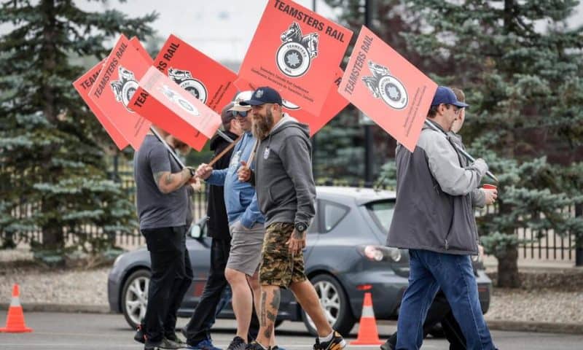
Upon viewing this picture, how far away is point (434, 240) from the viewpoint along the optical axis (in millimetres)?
15832

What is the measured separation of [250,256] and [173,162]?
1432 millimetres

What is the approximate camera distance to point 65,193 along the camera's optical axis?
37.6 metres

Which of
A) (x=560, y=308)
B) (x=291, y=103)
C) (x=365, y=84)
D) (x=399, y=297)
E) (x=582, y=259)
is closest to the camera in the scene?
(x=365, y=84)

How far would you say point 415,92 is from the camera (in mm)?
16233

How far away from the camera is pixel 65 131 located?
38.9m

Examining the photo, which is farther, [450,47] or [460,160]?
[450,47]

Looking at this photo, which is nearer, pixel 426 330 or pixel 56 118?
pixel 426 330

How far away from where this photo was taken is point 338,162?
73133mm

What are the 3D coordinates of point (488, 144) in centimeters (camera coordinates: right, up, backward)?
(253, 39, -3225)

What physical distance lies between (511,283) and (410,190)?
648 inches

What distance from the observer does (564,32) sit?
32.3 meters

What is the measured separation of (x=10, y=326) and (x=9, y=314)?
0.16 meters

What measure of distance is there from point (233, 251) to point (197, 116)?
1.17 meters

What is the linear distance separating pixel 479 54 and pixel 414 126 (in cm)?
1768

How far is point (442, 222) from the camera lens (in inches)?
627

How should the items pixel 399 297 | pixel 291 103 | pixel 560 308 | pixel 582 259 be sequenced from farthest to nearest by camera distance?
pixel 582 259, pixel 560 308, pixel 399 297, pixel 291 103

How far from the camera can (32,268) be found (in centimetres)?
3829

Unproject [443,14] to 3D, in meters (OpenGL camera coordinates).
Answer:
(2.00, 2.10, -32.99)

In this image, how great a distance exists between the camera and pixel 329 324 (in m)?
18.0

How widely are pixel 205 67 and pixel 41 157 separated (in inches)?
735

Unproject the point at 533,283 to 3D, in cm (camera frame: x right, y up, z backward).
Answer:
(316, -141, -3280)
